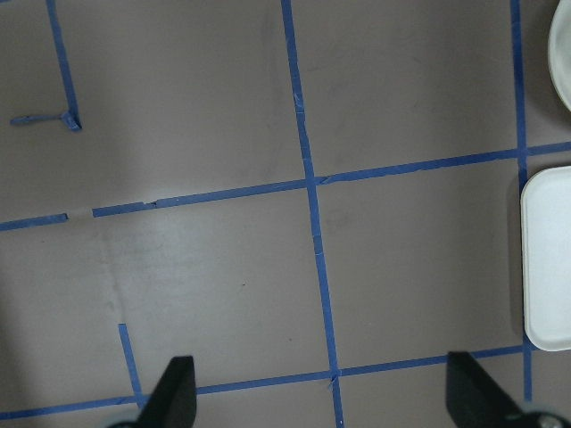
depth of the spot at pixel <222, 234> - 472 millimeters.
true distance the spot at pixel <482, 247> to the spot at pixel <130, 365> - 439 millimeters.
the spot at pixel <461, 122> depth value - 451 millimeters.
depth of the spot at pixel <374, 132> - 452 millimeters.
